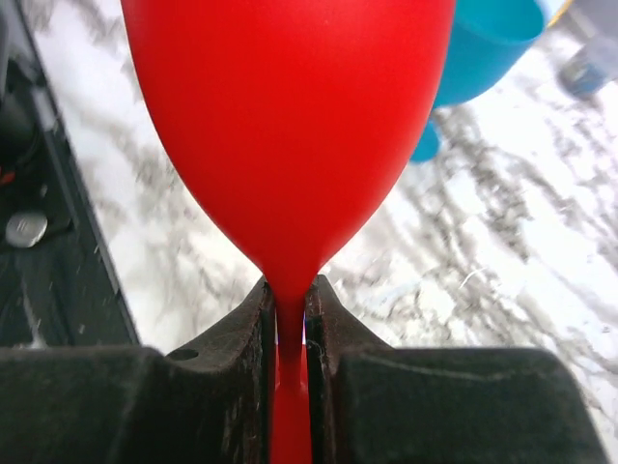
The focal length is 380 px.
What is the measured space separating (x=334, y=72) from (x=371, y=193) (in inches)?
1.27

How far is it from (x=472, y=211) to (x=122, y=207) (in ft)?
1.168

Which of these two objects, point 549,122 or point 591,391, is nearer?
point 591,391

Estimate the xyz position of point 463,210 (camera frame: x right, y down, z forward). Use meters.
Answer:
(0.166, -0.026, 0.413)

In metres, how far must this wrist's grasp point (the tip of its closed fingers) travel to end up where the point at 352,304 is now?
0.212

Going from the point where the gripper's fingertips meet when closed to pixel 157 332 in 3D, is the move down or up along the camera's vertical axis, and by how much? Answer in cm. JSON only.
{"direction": "down", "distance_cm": 6.3}

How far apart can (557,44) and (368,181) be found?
63.5 centimetres

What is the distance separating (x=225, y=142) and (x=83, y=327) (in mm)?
288

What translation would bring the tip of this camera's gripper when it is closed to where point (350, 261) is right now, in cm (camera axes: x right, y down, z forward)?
(4.4, 0.8, 21.7)

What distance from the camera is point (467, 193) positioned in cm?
42.2

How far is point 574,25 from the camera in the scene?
58.3 centimetres

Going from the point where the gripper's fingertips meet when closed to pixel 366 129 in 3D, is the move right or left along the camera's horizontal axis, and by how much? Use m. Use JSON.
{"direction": "right", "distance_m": 0.019}

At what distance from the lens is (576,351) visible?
37.6 centimetres

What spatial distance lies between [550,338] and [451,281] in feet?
0.377

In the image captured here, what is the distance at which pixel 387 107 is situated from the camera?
0.082 meters

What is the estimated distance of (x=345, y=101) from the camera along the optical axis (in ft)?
0.261

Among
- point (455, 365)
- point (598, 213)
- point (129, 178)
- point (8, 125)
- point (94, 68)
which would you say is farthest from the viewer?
point (598, 213)

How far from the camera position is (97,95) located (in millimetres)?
382

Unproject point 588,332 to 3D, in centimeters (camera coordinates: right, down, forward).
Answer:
(28.6, 10.1, 38.7)

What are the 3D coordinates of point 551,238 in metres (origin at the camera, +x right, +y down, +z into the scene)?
(0.270, 0.005, 0.421)

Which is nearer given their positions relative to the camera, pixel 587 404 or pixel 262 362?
pixel 262 362

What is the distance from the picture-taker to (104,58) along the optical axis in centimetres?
39.9

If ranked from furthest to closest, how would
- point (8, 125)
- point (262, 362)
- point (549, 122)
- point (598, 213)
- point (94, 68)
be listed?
point (549, 122) → point (598, 213) → point (94, 68) → point (8, 125) → point (262, 362)

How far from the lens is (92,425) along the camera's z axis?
0.099 feet

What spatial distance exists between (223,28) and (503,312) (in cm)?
38.8

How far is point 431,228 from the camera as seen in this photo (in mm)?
396

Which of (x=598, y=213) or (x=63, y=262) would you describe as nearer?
(x=63, y=262)
